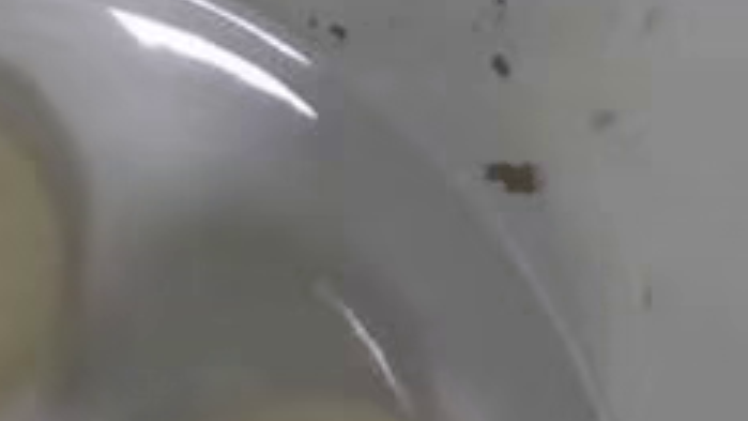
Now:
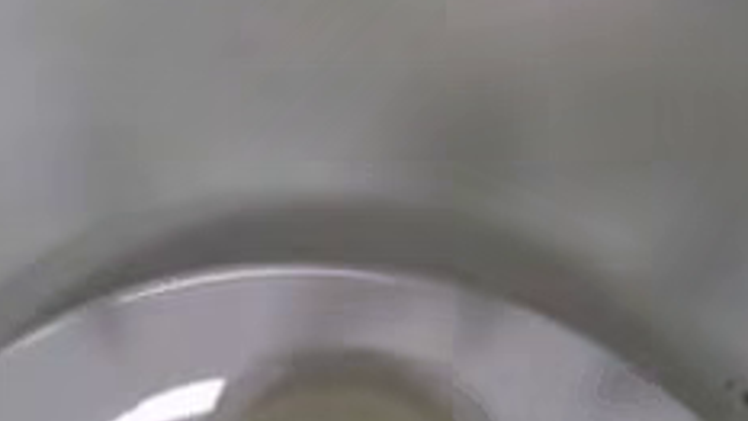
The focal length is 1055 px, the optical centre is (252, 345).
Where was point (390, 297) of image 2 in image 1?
out of view
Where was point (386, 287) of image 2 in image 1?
out of view
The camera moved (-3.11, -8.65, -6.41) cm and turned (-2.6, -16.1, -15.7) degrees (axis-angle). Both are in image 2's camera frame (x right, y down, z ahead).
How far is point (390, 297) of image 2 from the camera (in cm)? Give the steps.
Same point in image 1: out of view, so can't triangulate
Depth by eye ≈ 29.0 cm
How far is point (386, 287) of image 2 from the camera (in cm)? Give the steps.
Same point in image 1: out of view, so can't triangulate
Depth by eye ≈ 28.9 cm
